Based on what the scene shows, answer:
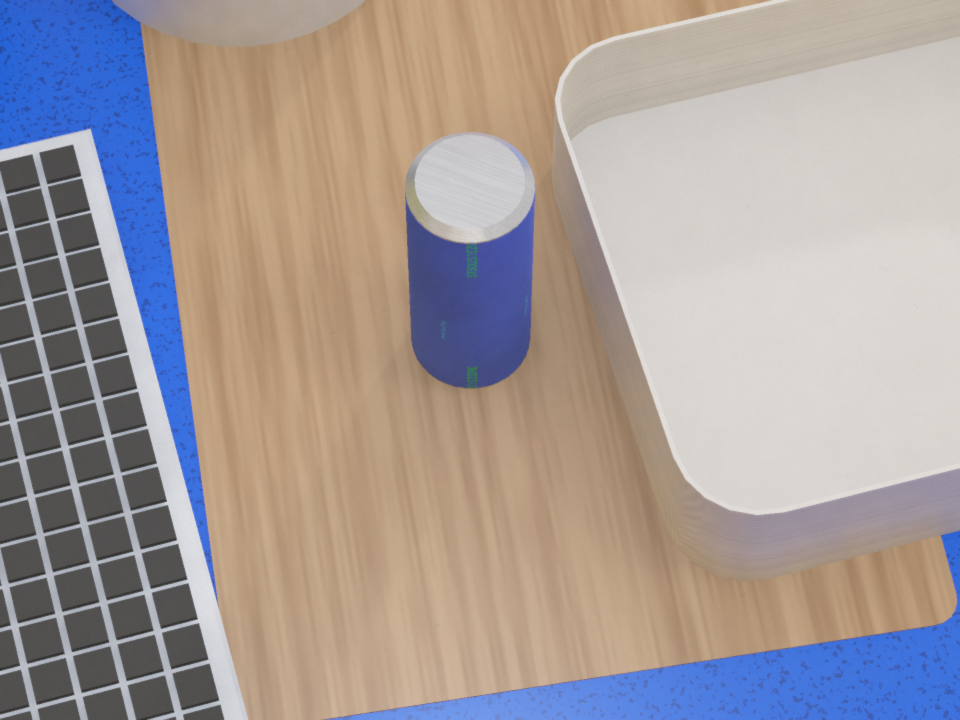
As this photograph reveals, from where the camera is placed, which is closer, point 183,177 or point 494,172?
point 494,172

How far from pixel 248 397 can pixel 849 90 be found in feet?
1.044

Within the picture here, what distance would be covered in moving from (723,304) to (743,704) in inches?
7.50

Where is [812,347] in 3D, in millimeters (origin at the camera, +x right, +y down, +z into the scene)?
(148, -6, 1307)

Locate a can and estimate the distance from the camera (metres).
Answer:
(470, 258), 1.196 metres

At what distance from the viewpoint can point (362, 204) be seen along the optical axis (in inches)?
53.00

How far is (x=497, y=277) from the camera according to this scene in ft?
3.986

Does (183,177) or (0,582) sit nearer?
(0,582)

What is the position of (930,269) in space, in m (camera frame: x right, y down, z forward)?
(0.203, -0.041, 1.326)

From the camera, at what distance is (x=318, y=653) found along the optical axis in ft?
4.069

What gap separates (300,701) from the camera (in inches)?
48.42

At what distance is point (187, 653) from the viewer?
4.012 ft

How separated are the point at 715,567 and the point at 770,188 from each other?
0.195 m

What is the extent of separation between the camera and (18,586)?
4.059 ft

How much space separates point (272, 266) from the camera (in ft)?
4.365

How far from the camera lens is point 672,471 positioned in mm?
1221

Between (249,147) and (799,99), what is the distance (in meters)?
0.257

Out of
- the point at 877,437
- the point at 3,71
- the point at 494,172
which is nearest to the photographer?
the point at 494,172
